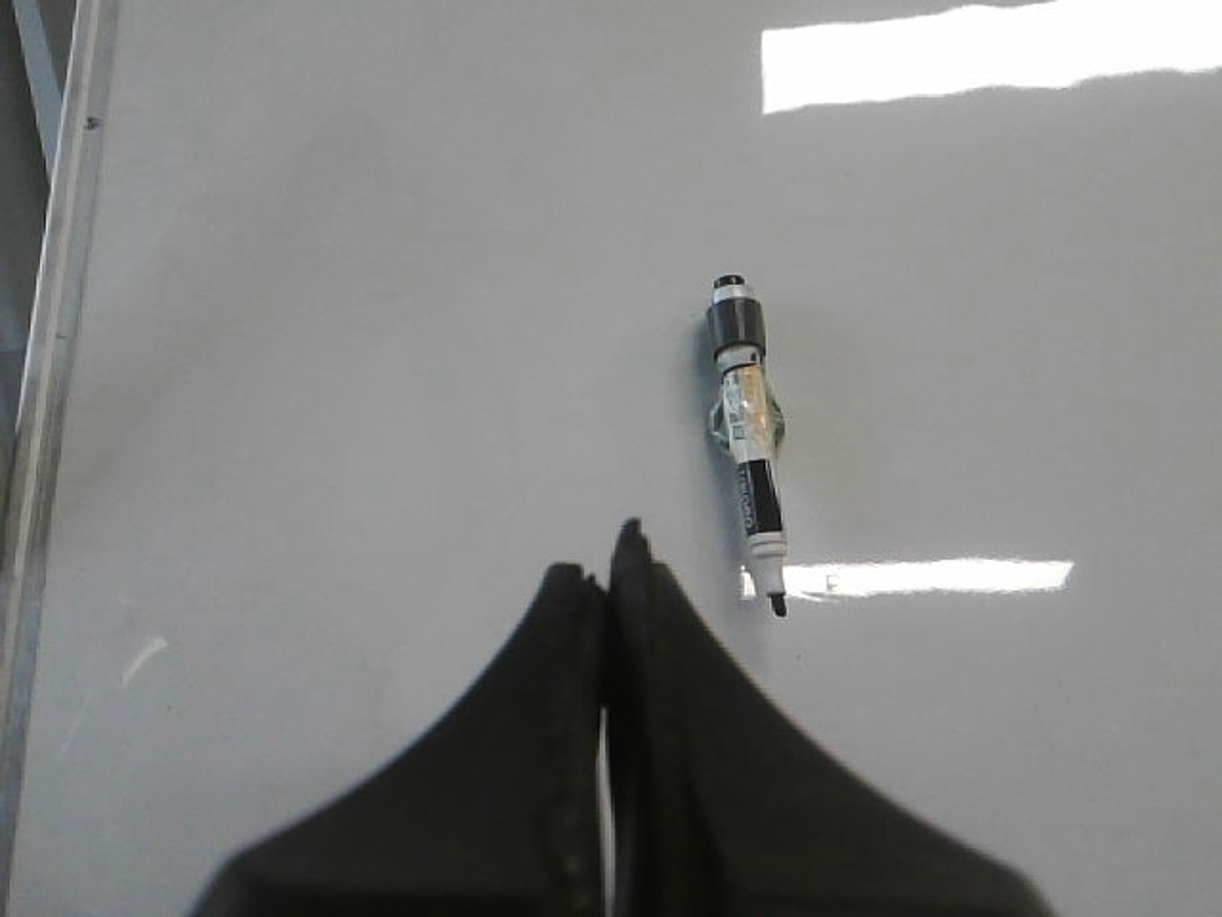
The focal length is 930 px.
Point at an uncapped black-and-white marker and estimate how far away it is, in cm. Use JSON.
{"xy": [749, 440], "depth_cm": 36.3}
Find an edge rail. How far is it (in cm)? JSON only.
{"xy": [56, 325], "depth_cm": 41.5}
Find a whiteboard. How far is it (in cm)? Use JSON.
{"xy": [346, 344], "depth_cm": 41.0}
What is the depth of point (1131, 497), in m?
0.372
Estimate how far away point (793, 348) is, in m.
0.398
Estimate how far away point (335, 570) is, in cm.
38.6
